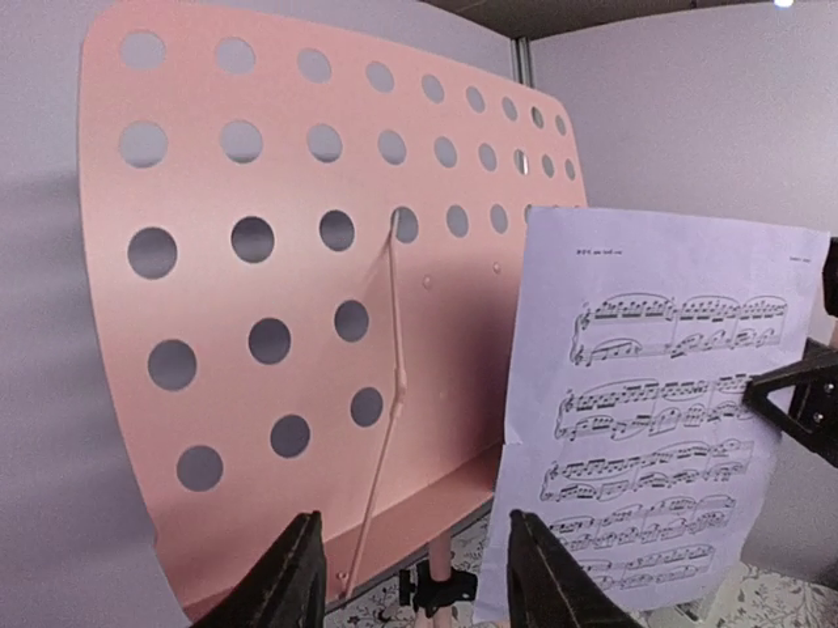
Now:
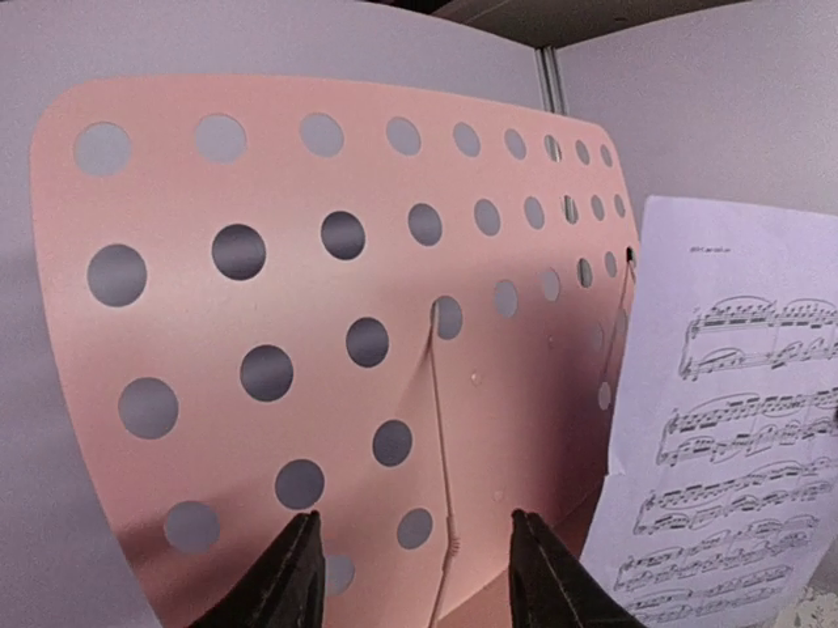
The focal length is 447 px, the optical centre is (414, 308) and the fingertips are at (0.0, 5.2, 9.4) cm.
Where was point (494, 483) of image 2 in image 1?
[440, 383]
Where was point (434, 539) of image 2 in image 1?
[383, 422]
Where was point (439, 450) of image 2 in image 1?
[392, 335]
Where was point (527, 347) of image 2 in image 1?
[474, 267]
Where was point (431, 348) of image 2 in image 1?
[390, 247]
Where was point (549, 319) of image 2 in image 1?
[496, 250]
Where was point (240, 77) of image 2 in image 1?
[254, 13]
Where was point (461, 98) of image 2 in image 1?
[430, 55]
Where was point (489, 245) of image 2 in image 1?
[445, 174]
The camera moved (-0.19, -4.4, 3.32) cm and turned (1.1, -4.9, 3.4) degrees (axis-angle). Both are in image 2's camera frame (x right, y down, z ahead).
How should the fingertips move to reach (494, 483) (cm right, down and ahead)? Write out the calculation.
In image 1: (440, 383)
Lens distortion: too large to triangulate
Depth by eye ≈ 21.2 cm
Right of the camera ≈ 4.0 cm
Down from the camera ≈ 8.9 cm
From the fingertips = (right, down, depth) - fingertips = (4.0, 8.9, 21.2) - (0.0, 5.2, 9.4) = (4.0, 3.7, 11.8) cm
Is that point where the fingertips would close? no
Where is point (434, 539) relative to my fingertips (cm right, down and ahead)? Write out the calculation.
In image 1: (383, 422)
Lens distortion: too large to triangulate
Depth by eye ≈ 18.6 cm
Right of the camera ≈ 0.9 cm
Down from the camera ≈ 10.6 cm
From the fingertips = (right, down, depth) - fingertips = (0.9, 10.6, 18.6) - (0.0, 5.2, 9.4) = (0.9, 5.4, 9.2) cm
Is that point where the fingertips would close? no
